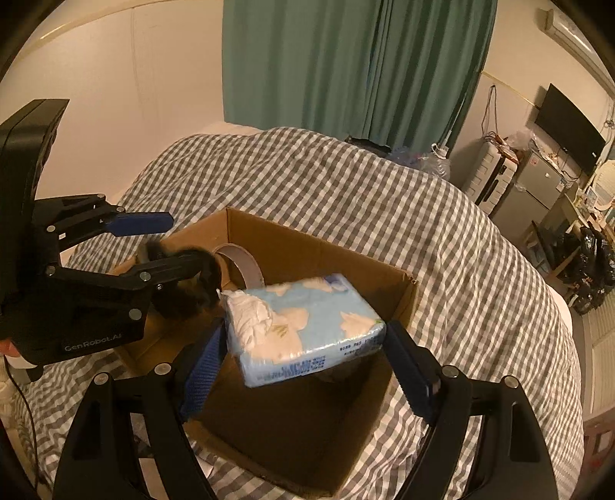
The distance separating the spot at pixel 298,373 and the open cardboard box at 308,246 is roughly 6 inches.
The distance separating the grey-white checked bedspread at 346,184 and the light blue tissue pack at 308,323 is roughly 13 inches.
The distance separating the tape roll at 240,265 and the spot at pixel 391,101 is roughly 87 inches.
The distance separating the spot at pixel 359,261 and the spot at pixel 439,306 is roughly 7 inches.
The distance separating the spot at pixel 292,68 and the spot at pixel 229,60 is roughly 17 inches.
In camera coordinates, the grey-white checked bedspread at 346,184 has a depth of 15 inches.
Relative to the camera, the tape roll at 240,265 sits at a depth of 10 inches.
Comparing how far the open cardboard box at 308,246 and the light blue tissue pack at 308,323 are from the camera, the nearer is the light blue tissue pack.
